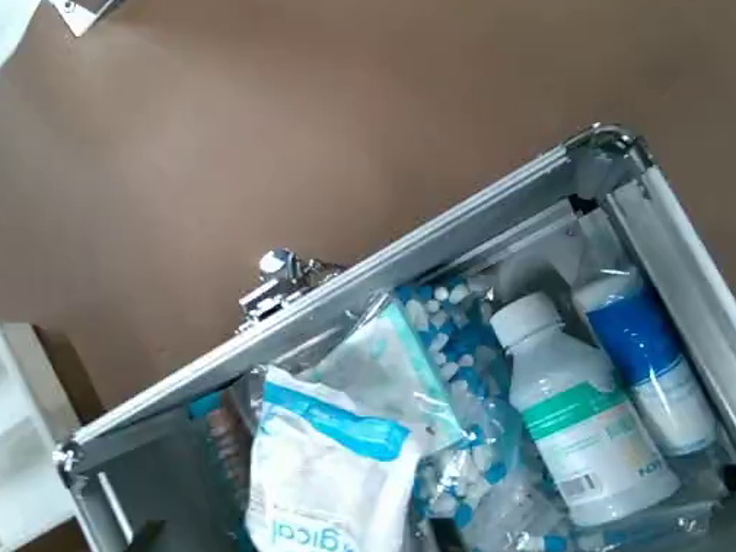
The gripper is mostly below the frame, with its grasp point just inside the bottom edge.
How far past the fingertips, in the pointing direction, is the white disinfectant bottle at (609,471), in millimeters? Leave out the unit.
67
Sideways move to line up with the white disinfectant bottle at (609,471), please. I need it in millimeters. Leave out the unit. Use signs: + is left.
-117
